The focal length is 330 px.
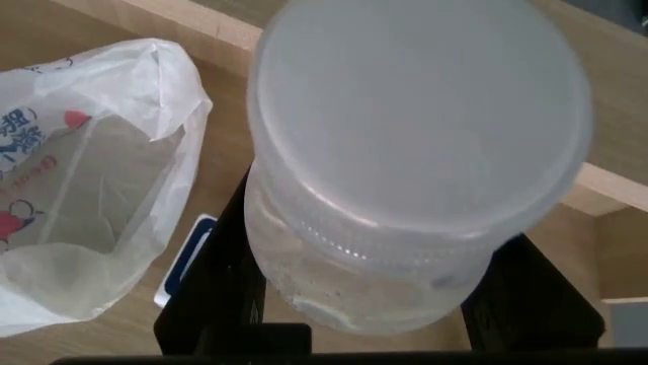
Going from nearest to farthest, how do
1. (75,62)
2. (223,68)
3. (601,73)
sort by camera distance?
(601,73)
(75,62)
(223,68)

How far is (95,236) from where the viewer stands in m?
0.401

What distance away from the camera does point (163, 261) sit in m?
0.405

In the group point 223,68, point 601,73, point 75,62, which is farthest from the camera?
point 223,68

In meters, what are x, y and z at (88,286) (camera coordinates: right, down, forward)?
(-0.238, 0.106, 0.335)

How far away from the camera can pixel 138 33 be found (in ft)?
1.663

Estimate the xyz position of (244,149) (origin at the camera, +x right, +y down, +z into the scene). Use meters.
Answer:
(-0.117, -0.048, 0.494)

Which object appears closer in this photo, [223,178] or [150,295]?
[150,295]

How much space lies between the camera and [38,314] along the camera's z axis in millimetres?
302

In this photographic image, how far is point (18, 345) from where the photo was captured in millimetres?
351

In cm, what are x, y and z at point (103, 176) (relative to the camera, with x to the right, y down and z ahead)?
(-28.7, -0.7, 43.2)

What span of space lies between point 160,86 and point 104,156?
12.0 cm

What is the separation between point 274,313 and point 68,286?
21.8cm

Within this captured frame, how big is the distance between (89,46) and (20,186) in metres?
0.240

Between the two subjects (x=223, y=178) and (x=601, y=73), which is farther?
(x=223, y=178)

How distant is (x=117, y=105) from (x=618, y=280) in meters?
0.773

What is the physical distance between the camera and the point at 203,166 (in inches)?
18.58

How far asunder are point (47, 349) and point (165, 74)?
33.7 cm

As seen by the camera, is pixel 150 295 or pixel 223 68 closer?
pixel 150 295

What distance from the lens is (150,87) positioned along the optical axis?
0.437 meters

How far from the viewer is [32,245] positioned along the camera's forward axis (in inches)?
14.60

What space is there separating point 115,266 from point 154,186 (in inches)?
4.53

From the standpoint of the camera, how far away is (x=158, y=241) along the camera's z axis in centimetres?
38.3
